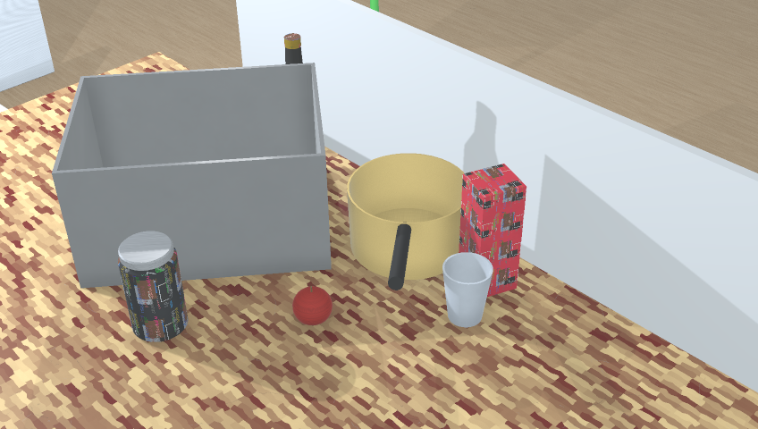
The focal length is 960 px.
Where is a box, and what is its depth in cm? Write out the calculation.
Location: (493, 222)
Edge pixels: (460, 228), (521, 231)
Size in pixels = √((521 − 460)² + (231 − 228)²) = 61 px
Physical size ≈ 9.3 cm
Depth = focal length × physical size ÷ size in pixels = 960 × 9.3 ÷ 61 = 146.4 cm
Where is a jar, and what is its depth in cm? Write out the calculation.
Location: (153, 286)
Edge pixels: (141, 232), (165, 340)
Size in pixels = √((165 − 141)² + (340 − 232)²) = 111 px
Physical size ≈ 16.4 cm
Depth = focal length × physical size ÷ size in pixels = 960 × 16.4 ÷ 111 = 141.8 cm
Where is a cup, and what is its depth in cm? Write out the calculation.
Location: (464, 295)
Edge pixels: (467, 252), (467, 326)
Size in pixels = 326 − 252 = 74 px
Physical size ≈ 11.1 cm
Depth = focal length × physical size ÷ size in pixels = 960 × 11.1 ÷ 74 = 144.0 cm
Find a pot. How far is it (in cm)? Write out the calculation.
Location: (407, 201)
Edge pixels: (348, 218), (459, 225)
Size in pixels = √((459 − 348)² + (225 − 218)²) = 111 px
Physical size ≈ 17.7 cm
Depth = focal length × physical size ÷ size in pixels = 960 × 17.7 ÷ 111 = 153.1 cm
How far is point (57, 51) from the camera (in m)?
4.064
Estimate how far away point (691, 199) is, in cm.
157.2
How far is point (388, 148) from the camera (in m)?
2.113
